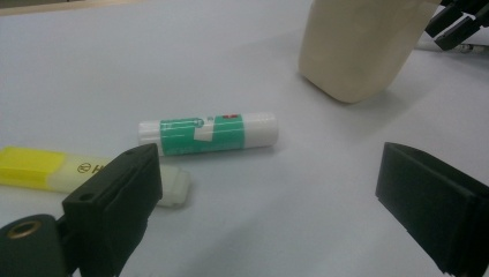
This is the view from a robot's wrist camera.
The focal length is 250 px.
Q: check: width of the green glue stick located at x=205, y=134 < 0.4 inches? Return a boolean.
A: False
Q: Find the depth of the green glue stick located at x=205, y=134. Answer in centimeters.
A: It's roughly 17.2 centimeters from the lens.
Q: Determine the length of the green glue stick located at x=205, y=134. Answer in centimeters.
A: Roughly 9.5 centimeters.
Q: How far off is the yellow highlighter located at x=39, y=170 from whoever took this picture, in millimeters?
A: About 152 millimeters.
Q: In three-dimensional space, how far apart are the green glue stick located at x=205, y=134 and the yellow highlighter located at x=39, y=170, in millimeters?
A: Around 103 millimeters, point to point.
